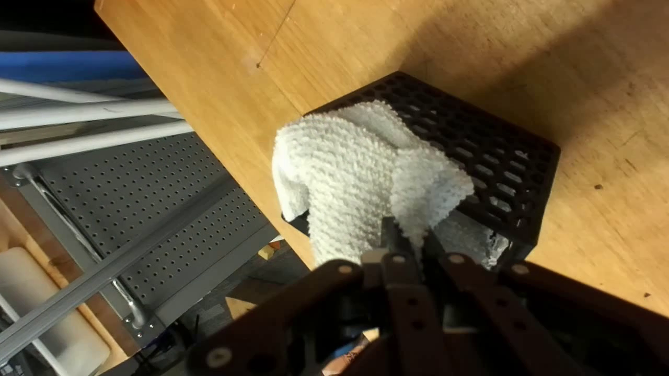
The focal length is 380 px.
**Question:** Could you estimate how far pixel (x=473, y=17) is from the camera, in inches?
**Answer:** 10.5

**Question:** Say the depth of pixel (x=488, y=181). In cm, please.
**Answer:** 21.1

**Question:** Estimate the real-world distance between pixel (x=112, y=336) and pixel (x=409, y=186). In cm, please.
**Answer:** 89.4

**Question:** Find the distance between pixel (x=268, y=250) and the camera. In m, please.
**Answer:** 1.954

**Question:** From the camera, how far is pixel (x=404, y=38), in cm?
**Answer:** 29.9

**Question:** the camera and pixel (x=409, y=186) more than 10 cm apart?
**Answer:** yep

